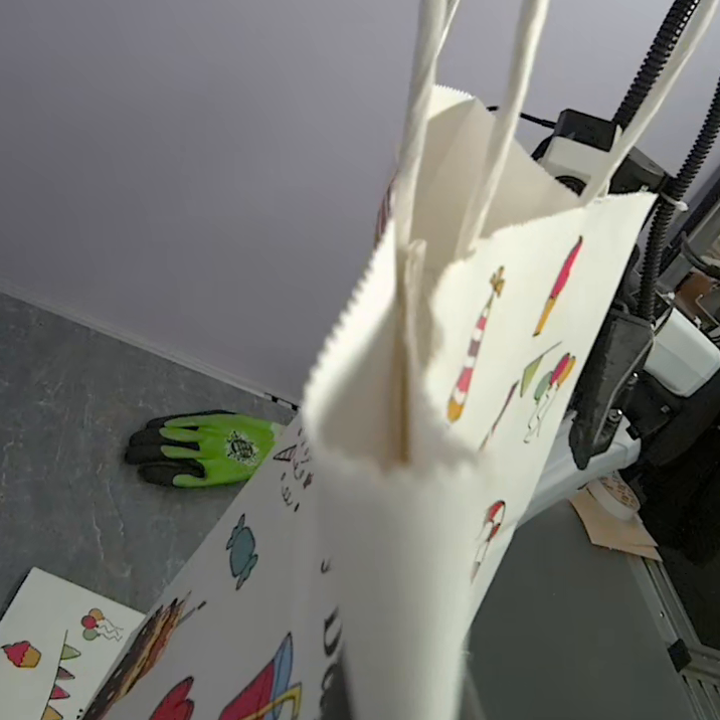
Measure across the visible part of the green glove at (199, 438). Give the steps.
True span ≈ 7.6 cm
Opposite edges: (197, 412), (204, 486)
Apparent span = sqrt((204 - 197)^2 + (486 - 412)^2) = 74 px
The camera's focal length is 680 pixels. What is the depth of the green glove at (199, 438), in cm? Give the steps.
Distance from the camera = focal length * true span / apparent span = 680 * 7.6 / 74 = 69.8 cm
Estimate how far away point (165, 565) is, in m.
0.613
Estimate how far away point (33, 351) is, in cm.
71.4
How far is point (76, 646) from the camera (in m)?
0.517
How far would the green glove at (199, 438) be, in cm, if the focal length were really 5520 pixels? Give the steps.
Distance from the camera = focal length * true span / apparent span = 5520 * 7.6 / 74 = 566.9 cm
